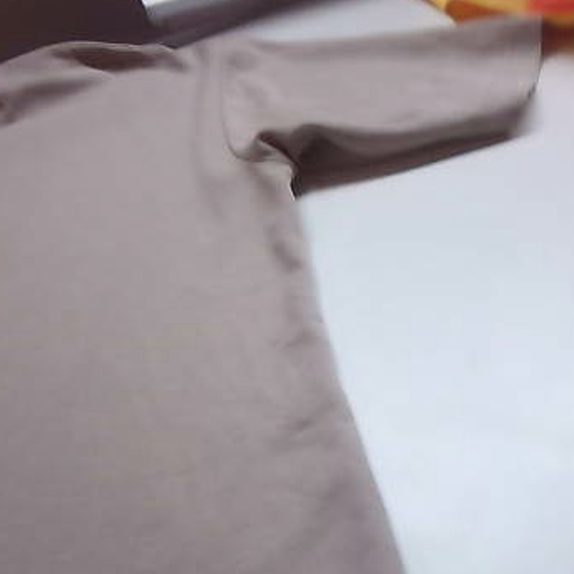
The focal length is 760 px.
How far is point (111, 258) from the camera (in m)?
0.430
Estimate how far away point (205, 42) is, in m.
0.624
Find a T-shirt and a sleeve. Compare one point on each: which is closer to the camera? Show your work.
T-shirt: pixel (101, 497), depth ≈ 31.5 cm
Sleeve: pixel (369, 99), depth ≈ 51.6 cm
Compare the depths: 31.5 < 51.6
Answer: T-shirt
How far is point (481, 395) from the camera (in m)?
0.320
